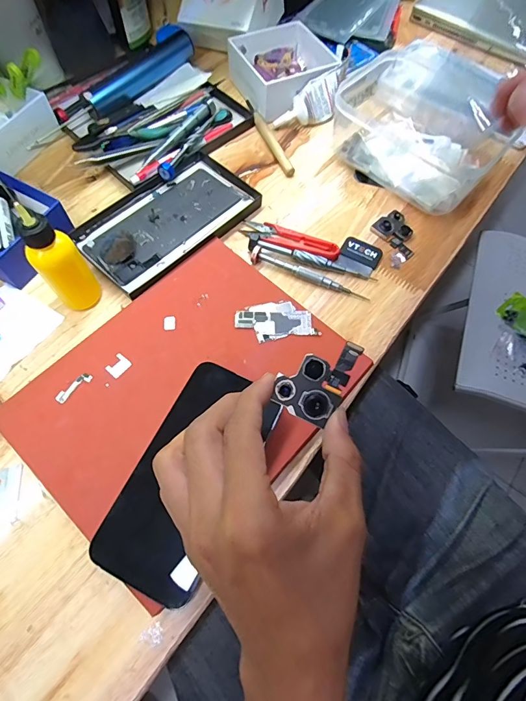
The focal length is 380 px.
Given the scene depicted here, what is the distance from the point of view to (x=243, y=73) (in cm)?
44.5

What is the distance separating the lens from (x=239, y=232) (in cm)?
39.1

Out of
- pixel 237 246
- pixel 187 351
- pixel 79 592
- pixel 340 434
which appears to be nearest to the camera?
pixel 340 434

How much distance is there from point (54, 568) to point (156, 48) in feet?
1.747

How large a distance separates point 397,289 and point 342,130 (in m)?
0.210

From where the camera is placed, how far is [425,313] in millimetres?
1123

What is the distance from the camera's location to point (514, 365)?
25.48 inches

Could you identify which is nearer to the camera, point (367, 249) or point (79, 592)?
point (79, 592)

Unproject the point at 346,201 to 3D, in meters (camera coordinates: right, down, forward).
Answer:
(0.091, -0.163, 0.417)

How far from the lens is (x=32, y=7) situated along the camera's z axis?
1.288 feet

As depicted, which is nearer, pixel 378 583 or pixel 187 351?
pixel 187 351

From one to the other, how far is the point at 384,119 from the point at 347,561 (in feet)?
1.609

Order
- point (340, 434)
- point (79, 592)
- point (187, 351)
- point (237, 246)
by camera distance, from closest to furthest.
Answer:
point (340, 434) < point (79, 592) < point (187, 351) < point (237, 246)

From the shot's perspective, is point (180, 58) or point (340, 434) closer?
point (340, 434)

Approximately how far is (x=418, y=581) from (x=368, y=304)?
29.4 centimetres

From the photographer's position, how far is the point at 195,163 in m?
0.419

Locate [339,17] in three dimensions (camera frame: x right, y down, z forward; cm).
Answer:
(10.4, -45.4, 51.9)

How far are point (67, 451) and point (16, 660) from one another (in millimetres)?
130

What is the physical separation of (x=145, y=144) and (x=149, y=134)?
12 mm

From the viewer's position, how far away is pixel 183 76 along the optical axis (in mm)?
465

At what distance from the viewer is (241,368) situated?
0.322 meters

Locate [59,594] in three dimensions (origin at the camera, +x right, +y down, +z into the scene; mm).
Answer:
(-137, 165, 257)

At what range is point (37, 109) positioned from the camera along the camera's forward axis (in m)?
0.405
